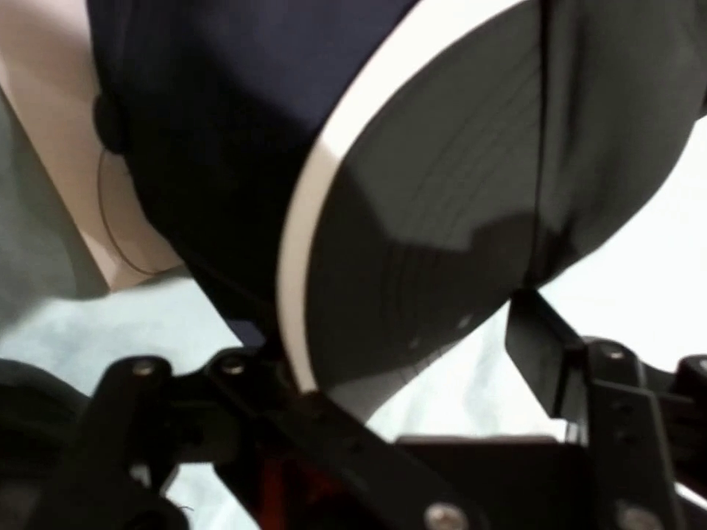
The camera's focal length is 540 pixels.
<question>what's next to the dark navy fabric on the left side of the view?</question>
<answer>A flat tan piece with a thin dark line curving across it is next to the navy fabric.</answer>
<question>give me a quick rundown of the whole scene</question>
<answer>Dark cap-like headwear fills most of the view, with a grey brim underside and a pale band along its edge. Black gripper parts with visible screws run along the bottom, and there's a pale surface behind. A flat tan piece shows at the upper left.</answer>
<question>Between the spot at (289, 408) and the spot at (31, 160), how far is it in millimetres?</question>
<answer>about 106 mm</answer>
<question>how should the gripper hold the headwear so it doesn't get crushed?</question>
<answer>Pinch it gently by the stiff brim and avoid squeezing the soft crown.</answer>
